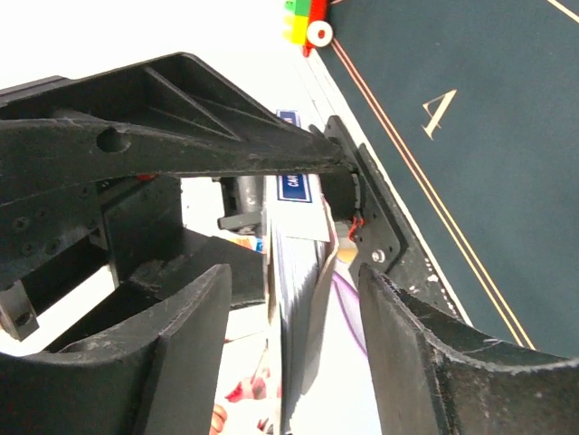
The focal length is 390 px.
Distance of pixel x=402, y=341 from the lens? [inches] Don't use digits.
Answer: three inches
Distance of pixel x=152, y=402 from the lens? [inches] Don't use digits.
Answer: three inches
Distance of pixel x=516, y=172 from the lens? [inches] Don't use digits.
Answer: ten inches
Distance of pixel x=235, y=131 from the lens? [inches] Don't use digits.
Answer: six inches
